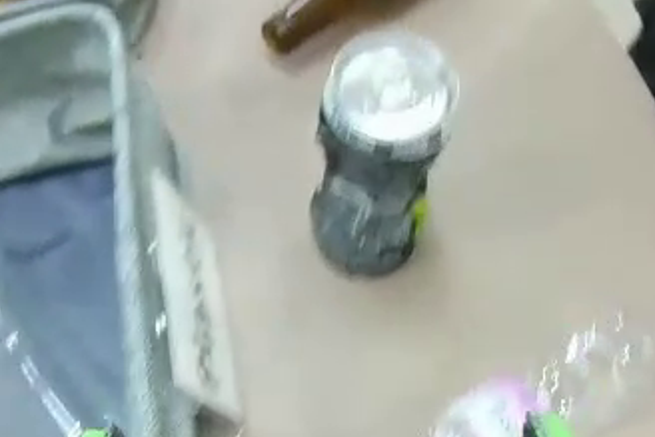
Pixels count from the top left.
The physical width of the black-and-blue can comes out to 0.049 metres.
The black-and-blue can lies at roughly 0.287 metres from the camera.
